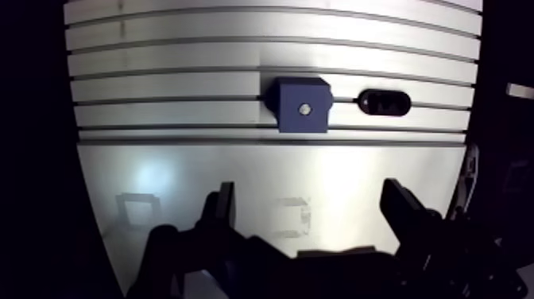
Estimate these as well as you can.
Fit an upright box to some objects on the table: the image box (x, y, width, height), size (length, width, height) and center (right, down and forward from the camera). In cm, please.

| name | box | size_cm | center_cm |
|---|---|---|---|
| blue box | [263, 77, 70, 56] | [9.7, 8.0, 6.7] | [4.8, -7.5, 47.6] |
| black oval object | [356, 89, 56, 27] | [9.9, 4.2, 2.7] | [20.7, -8.0, 50.2] |

